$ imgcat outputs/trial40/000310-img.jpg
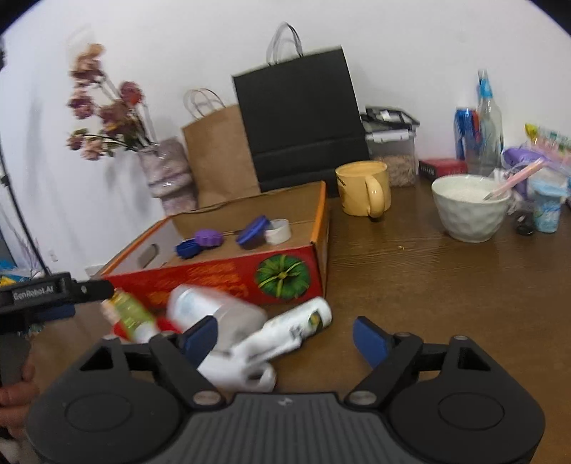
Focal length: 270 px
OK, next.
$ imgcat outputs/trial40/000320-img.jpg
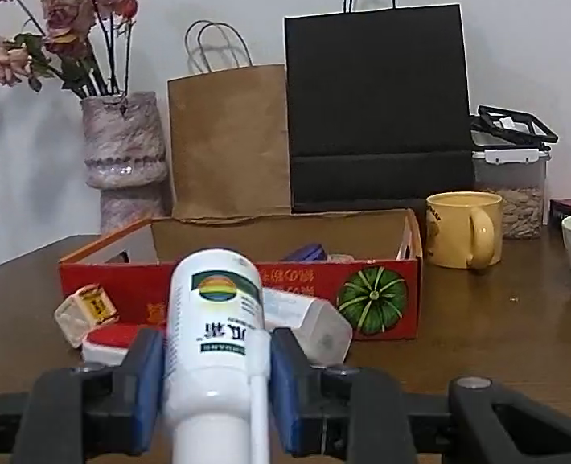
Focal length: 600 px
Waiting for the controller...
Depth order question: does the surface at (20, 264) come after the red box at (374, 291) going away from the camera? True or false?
True.

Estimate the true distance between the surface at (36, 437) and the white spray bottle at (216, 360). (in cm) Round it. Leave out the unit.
6

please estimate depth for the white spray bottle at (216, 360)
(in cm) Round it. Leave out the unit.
13

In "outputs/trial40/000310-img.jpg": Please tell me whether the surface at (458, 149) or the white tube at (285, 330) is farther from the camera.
surface at (458, 149)

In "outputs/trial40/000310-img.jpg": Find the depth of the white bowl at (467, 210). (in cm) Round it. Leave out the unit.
26

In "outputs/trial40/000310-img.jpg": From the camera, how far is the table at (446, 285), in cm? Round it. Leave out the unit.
25

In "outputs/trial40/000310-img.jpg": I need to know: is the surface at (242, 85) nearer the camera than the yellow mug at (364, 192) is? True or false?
False.

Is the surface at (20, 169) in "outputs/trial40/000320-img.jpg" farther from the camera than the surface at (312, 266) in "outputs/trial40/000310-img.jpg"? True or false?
True.

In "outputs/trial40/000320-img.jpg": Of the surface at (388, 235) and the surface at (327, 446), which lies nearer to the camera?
surface at (327, 446)

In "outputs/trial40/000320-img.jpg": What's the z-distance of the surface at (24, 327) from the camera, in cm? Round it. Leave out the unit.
57

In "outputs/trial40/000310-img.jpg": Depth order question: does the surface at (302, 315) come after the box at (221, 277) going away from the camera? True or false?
False.

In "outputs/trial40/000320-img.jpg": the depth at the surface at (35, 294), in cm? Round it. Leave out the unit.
68

